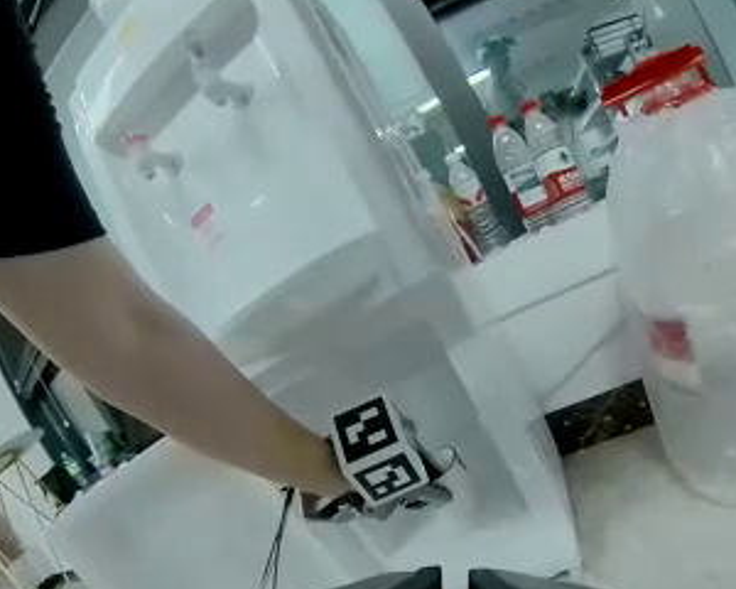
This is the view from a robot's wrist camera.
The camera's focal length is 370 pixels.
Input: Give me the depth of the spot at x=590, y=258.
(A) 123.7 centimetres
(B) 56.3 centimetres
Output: (B) 56.3 centimetres
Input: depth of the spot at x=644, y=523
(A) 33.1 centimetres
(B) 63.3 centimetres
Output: (A) 33.1 centimetres
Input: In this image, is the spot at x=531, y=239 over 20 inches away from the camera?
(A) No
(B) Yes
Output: (B) Yes
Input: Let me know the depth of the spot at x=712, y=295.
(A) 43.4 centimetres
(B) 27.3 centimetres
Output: (B) 27.3 centimetres
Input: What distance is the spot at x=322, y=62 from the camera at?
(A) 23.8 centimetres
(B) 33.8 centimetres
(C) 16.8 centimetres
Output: (B) 33.8 centimetres
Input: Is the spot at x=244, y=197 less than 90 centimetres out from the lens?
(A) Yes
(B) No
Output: (A) Yes
